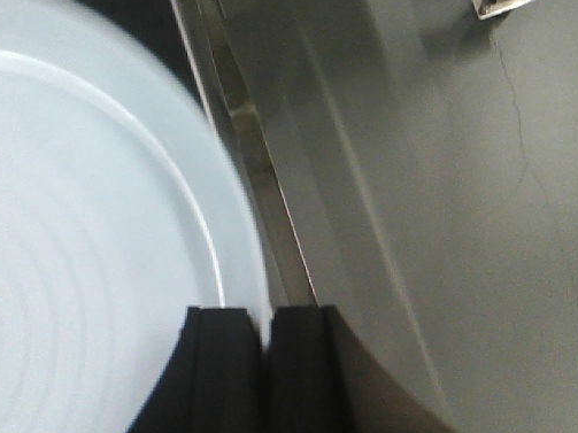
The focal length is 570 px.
distance the spot at pixel (x=503, y=124) and the spot at pixel (x=1, y=408)
[mm] 967 millimetres
Can you tell how far the spot at pixel (x=160, y=99) is from the camera? [mm] 155 millimetres
Taking the spot at pixel (x=1, y=408) as the reference, how far behind it is the spot at pixel (x=503, y=124) in depth? [mm] 839 millimetres
Checking: how far is the spot at pixel (x=160, y=99) from the spot at pixel (x=364, y=33)? [mm] 938 millimetres
Determine the distance from the spot at pixel (x=241, y=342) to the spot at pixel (x=252, y=234). [mm] 45 millimetres
